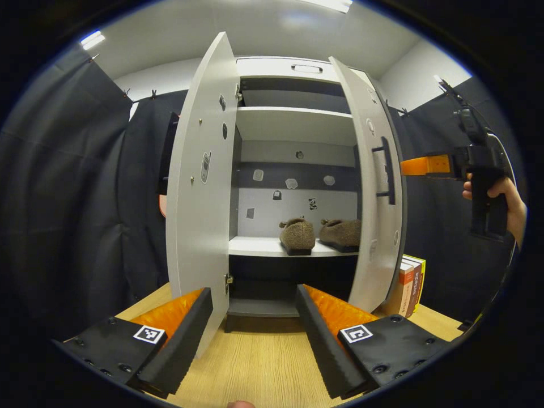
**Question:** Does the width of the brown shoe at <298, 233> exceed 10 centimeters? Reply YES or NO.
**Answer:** NO.

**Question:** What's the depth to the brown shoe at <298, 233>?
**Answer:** Roughly 406 millimeters.

